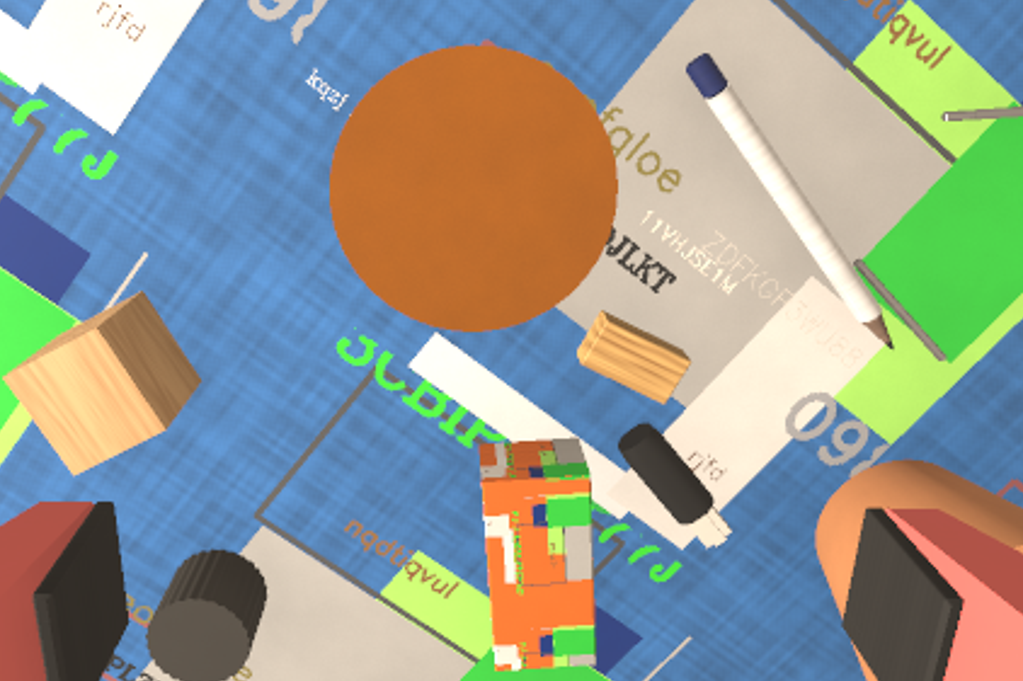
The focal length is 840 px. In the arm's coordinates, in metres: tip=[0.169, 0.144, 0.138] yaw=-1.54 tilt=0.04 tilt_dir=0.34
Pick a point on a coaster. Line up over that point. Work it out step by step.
Coaster: pixel (473, 187)
Spot straight below the gripper: (461, 218)
Error right in the picture ≈ 0.003 m
Error up in the picture ≈ 0.011 m
Picture right, in the arm's axes = (cos(yaw), sin(yaw)) = (cos(-1.54), sin(-1.54)) = (0.031, -1.000)
Picture up, in the arm's axes = (-sin(yaw), cos(yaw)) = (1.000, 0.031)
Move = error right × picture right + error up × picture up = 0.003 × (0.031, -1.000) + 0.011 × (1.000, 0.031) = (0.011, -0.003) m
New position = tip + move = (0.169, 0.144) + (0.011, -0.003) = (0.180, 0.141) m
Distance to move = √(0.011² + (-0.003)²) = 0.011 m
Lined up before moving (within 0.02 m)? 0.011 < 0.02, so yes
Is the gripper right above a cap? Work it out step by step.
Cap: pixel (207, 619)
Spot straight below the gripper: (461, 218)
Error right in the picture ≈ -0.092 m
Error up in the picture ≈ -0.145 m
Picture right, in the arm's axes = (cos(yaw), sin(yaw)) = (cos(-1.54), sin(-1.54)) = (0.031, -1.000)
Picture up, in the arm's axes = (-sin(yaw), cos(yaw)) = (1.000, 0.031)
Move = error right × picture right + error up × picture up = -0.092 × (0.031, -1.000) + (-0.145) × (1.000, 0.031) = (-0.148, 0.088) m
New position = tip + move = (0.169, 0.144) + (-0.148, 0.088) = (0.021, 0.232) m
Distance to move = √((-0.148)² + 0.088²) = 0.172 m
Lined up (within 0.02 m)? 0.172 ≥ 0.02, so no
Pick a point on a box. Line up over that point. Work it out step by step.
Box: pixel (539, 553)
Spot straight below the gripper: (461, 218)
Error right in the picture ≈ 0.029 m
Error up in the picture ≈ -0.117 m
Picture right, in the arm's axes = (cos(yaw), sin(yaw)) = (cos(-1.54), sin(-1.54)) = (0.031, -1.000)
Picture up, in the arm's axes = (-sin(yaw), cos(yaw)) = (1.000, 0.031)
Move = error right × picture right + error up × picture up = 0.029 × (0.031, -1.000) + (-0.117) × (1.000, 0.031) = (-0.116, -0.033) m
New position = tip + move = (0.169, 0.144) + (-0.116, -0.033) = (0.053, 0.111) m
Distance to move = √((-0.116)² + (-0.033)²) = 0.121 m
Lined up before moving (within 0.02 m)? 0.121 ≥ 0.02, so no
